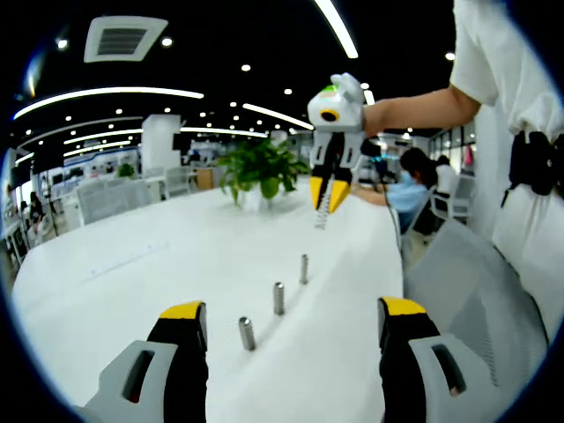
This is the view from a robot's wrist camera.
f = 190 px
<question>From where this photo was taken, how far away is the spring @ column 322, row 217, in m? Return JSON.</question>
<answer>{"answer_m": 0.268}</answer>
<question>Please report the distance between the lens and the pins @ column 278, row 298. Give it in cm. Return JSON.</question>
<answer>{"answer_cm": 24.4}</answer>
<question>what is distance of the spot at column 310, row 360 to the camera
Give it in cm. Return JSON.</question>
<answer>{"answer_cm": 17.5}</answer>
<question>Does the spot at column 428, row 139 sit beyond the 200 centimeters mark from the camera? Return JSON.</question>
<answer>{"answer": true}</answer>
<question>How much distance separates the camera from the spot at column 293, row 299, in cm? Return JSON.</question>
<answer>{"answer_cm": 28.9}</answer>
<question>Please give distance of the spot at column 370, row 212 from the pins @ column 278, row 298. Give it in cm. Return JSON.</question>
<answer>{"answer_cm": 66.5}</answer>
